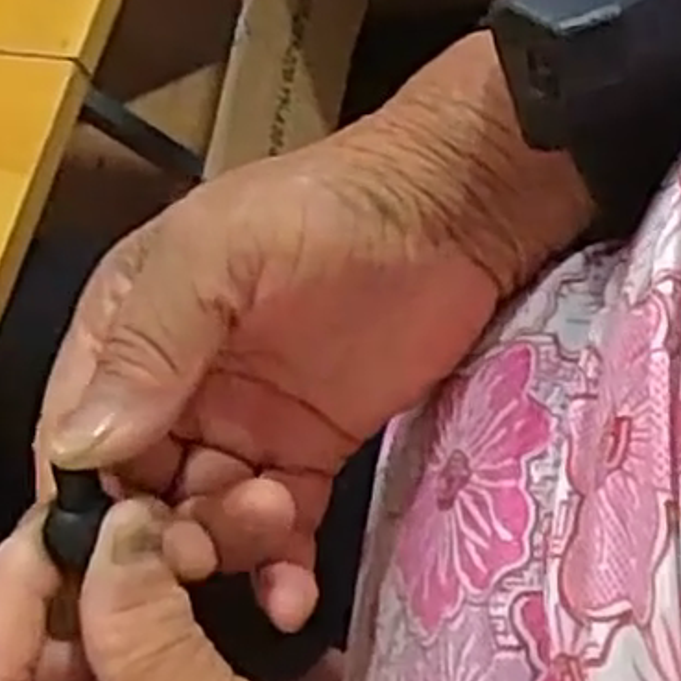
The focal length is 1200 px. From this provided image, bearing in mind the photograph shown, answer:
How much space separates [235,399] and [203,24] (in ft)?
2.839

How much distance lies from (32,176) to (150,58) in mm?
641

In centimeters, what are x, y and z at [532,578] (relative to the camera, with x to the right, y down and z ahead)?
(4.1, 5.1, 25.8)

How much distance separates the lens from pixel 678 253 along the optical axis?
22.5 cm

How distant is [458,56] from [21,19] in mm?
300

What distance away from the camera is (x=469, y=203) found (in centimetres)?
27.7

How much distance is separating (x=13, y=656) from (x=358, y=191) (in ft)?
0.398

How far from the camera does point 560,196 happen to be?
28.8 centimetres

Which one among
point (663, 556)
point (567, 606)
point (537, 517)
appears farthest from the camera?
point (537, 517)

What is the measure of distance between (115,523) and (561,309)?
0.379ft

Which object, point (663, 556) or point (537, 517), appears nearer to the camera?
point (663, 556)

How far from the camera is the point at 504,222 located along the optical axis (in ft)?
0.935

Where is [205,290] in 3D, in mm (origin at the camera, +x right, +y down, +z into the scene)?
(-28, -11, 254)

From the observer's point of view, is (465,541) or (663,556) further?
(465,541)

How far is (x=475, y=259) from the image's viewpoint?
286mm

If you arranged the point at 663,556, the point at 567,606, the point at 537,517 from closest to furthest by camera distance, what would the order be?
the point at 663,556 → the point at 567,606 → the point at 537,517

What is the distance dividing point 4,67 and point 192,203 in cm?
29.7

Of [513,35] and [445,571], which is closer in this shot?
[513,35]

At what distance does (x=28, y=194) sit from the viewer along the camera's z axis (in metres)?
0.498

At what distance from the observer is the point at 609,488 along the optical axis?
22.4 cm

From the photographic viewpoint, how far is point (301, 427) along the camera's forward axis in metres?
0.310

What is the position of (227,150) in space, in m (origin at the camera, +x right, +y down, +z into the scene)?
(-0.084, -0.142, 0.897)

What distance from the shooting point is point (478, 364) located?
29.7 centimetres
